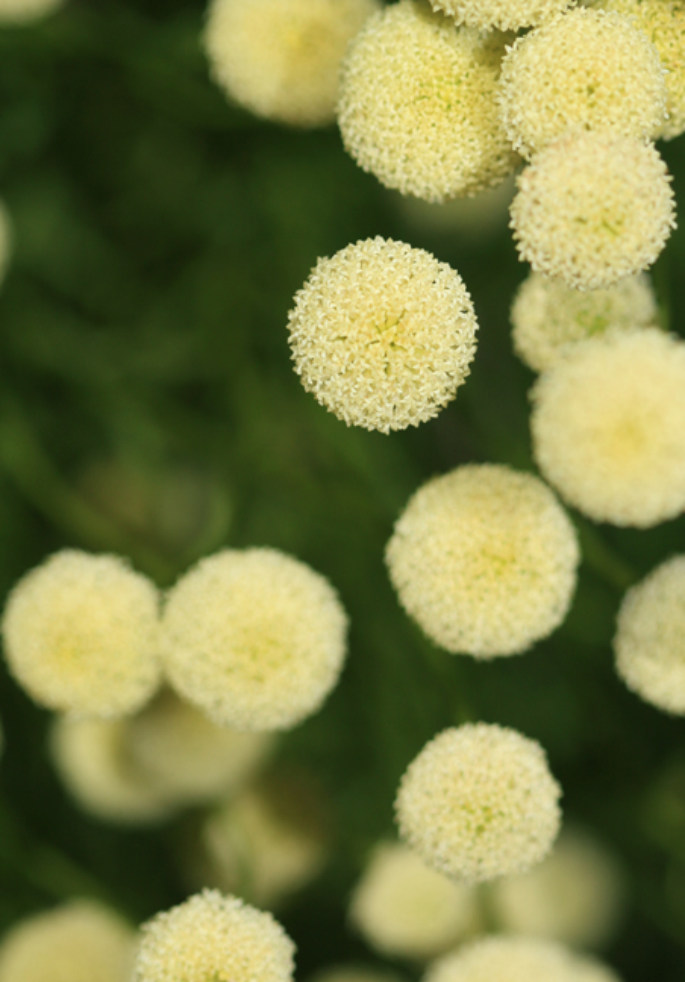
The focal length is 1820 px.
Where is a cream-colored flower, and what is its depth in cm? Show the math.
Location: (382, 334)
Edge pixels: (365, 240), (399, 428)
Size in pixels = sqrt((399 - 365)^2 + (428 - 240)^2) = 191 px
Physical size ≈ 1.5 cm
Depth = focal length * physical size / size in pixels = 1820 * 1.5 / 191 = 14.3 cm
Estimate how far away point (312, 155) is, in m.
0.198
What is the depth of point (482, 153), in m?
0.152
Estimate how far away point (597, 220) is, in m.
0.140
